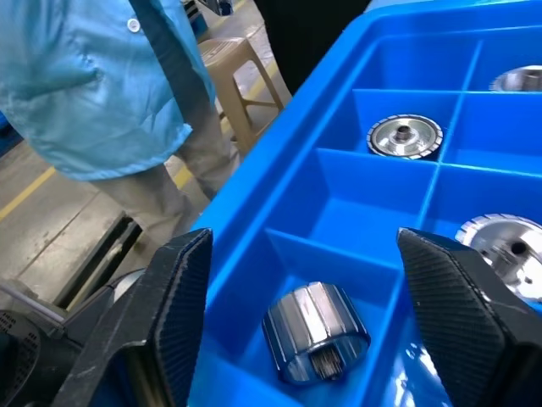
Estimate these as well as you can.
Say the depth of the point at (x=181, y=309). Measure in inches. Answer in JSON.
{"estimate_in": 2.8}

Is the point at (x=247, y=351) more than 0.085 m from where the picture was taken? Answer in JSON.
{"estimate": true}

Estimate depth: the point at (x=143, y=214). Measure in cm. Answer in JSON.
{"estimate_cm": 83.0}

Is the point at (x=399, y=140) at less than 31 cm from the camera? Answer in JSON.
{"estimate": true}

